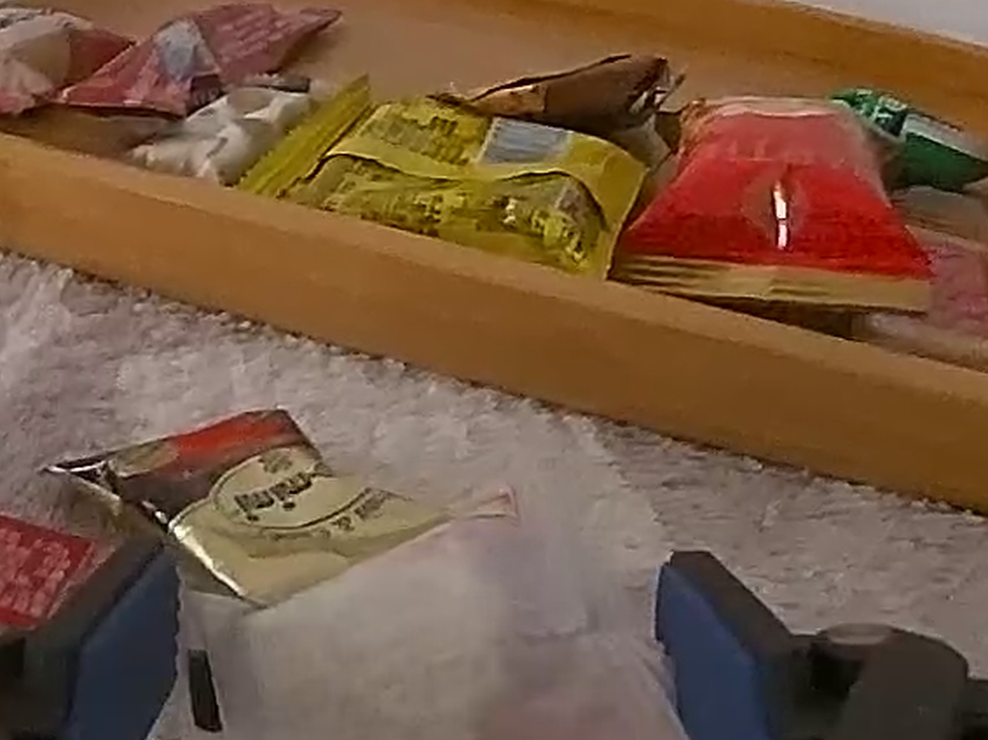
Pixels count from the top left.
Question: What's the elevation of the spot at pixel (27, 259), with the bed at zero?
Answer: It's 0.0 in up.

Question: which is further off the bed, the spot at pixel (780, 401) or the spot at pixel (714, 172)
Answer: The spot at pixel (714, 172) is higher.

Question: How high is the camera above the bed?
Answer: It's 5.6 in up.

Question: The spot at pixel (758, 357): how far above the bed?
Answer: It's 1.0 in up.

